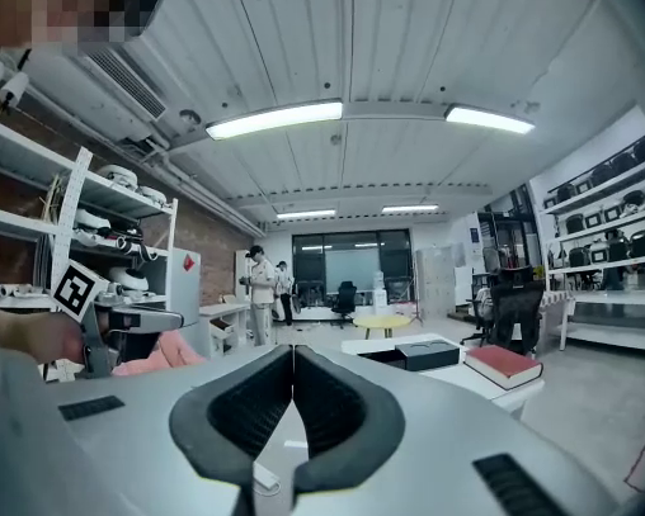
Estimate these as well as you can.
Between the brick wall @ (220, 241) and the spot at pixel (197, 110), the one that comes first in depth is the spot at pixel (197, 110).
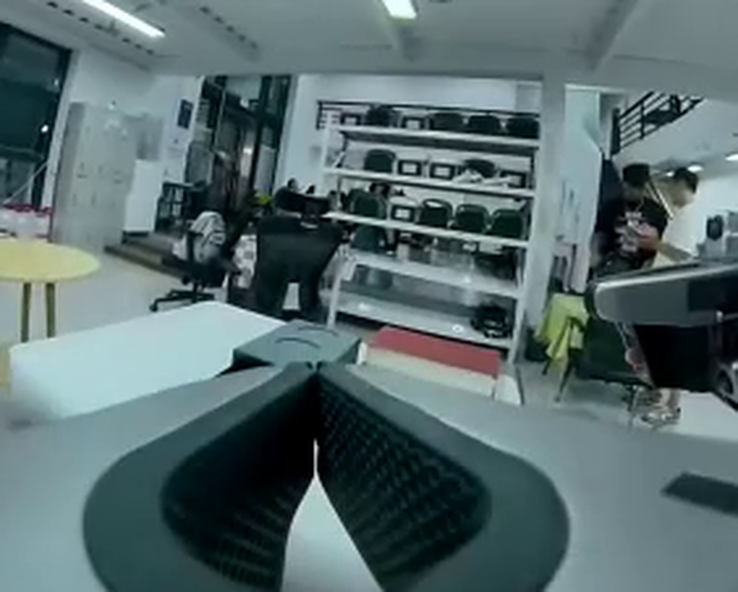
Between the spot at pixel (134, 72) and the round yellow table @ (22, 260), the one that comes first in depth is the round yellow table @ (22, 260).
